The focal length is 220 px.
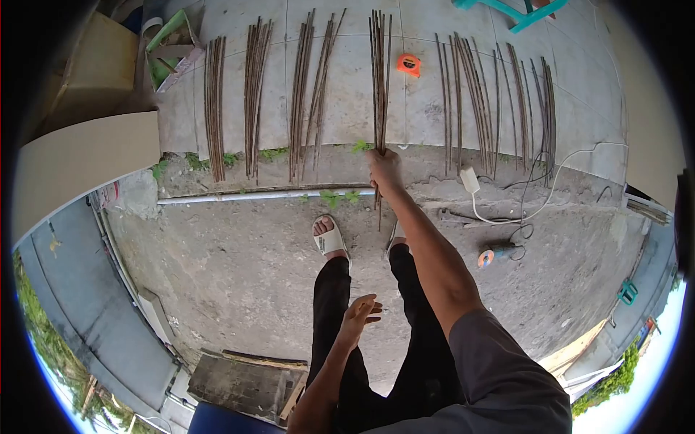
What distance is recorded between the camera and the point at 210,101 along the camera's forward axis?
609mm

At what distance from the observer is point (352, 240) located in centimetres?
94.1

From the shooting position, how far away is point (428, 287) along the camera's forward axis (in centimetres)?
37.6

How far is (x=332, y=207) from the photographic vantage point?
0.876 meters

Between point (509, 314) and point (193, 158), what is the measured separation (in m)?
2.024

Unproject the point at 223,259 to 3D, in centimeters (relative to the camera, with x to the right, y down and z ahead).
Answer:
(-65.9, 17.0, 98.1)

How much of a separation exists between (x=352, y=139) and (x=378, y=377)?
5.568ft

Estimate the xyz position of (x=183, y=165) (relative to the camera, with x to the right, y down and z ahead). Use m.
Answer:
(-0.761, -0.268, 0.752)

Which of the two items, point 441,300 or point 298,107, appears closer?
point 441,300

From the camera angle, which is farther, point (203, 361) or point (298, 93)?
point (203, 361)

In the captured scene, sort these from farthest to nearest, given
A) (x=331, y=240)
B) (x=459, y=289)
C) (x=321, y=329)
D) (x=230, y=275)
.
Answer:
1. (x=230, y=275)
2. (x=331, y=240)
3. (x=321, y=329)
4. (x=459, y=289)

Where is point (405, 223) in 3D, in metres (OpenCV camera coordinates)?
(0.100, -0.005, 0.424)

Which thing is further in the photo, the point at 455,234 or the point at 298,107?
the point at 455,234

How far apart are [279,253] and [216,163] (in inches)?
19.00

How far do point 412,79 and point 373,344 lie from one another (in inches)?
54.32

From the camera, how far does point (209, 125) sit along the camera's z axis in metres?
0.651

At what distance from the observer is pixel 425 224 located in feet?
1.321

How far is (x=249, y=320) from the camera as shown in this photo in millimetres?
1163

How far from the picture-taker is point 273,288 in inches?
42.02

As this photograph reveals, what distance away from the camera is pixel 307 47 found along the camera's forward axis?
0.557 metres

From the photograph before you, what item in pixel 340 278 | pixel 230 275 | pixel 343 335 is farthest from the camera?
pixel 230 275

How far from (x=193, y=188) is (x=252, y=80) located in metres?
0.532

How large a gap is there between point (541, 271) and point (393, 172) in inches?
51.60
